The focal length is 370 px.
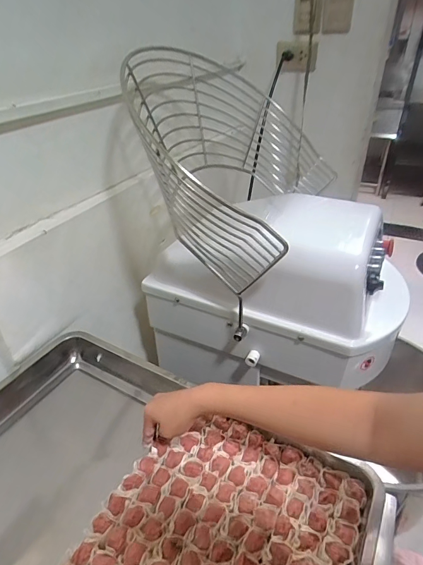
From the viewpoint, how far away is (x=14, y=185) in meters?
0.606

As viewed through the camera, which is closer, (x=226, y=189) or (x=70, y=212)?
(x=70, y=212)

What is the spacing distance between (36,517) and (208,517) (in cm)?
64.5

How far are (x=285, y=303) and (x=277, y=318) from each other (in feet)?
0.115

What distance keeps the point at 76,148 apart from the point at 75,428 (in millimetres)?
549

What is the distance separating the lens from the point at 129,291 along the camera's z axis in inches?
34.83

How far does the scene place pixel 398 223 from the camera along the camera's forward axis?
8.273ft

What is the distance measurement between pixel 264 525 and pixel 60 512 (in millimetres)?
686

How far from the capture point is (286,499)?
47.2 cm

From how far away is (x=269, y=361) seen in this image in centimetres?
74.2

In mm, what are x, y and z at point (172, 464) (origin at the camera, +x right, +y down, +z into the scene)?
(-55, 256, 517)

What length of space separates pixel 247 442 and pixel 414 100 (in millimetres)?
2390

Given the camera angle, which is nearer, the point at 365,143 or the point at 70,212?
the point at 70,212

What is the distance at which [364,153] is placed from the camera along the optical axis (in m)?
1.147

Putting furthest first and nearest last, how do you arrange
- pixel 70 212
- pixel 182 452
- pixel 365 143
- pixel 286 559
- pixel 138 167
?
pixel 365 143 → pixel 138 167 → pixel 70 212 → pixel 182 452 → pixel 286 559

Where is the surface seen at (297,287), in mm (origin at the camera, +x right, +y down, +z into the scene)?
(154, 10, 655)

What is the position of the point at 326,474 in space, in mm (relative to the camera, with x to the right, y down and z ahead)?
(154, 257, 492)

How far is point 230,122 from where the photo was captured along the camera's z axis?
2.848ft

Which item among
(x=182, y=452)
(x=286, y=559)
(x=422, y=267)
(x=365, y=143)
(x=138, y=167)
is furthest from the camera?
(x=422, y=267)

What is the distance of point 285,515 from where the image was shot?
45.6 centimetres

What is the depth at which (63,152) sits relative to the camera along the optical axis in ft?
2.212

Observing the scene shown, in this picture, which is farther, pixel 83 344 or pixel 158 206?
pixel 158 206

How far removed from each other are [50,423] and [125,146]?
597 millimetres
